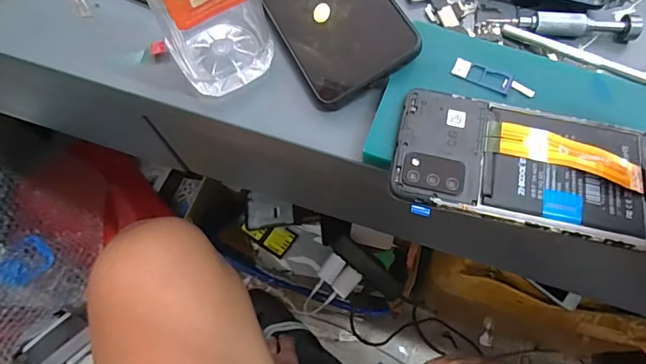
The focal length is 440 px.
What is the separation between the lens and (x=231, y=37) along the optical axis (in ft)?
0.991

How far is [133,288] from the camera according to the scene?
39.7cm

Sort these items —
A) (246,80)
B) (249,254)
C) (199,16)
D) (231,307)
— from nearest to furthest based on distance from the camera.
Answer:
(199,16) < (246,80) < (231,307) < (249,254)

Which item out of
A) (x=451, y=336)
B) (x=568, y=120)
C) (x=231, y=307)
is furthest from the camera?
(x=451, y=336)

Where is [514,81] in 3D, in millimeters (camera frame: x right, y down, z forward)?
(123, -64, 269)

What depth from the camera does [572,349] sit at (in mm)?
875

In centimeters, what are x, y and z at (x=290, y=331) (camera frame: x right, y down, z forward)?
(-5.9, 29.1, 91.8)

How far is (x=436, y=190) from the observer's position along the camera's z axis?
23.9 centimetres

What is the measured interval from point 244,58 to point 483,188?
177 millimetres

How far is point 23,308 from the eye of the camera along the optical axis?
2.313 feet

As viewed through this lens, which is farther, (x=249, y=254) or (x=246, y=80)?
(x=249, y=254)

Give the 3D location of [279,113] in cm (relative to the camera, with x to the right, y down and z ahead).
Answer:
(-2.7, -4.6, 29.2)

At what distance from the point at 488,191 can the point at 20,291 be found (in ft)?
2.317

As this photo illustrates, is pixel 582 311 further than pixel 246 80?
Yes

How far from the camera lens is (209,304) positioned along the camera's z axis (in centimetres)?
42.3

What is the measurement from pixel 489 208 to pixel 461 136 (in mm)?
44

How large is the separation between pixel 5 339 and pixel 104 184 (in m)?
0.264

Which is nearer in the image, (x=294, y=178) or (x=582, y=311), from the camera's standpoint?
(x=582, y=311)

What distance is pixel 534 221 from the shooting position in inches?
9.13

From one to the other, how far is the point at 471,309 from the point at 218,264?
2.113ft

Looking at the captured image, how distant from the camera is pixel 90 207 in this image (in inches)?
31.37

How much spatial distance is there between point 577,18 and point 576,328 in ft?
1.726

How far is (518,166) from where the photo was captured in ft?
0.790
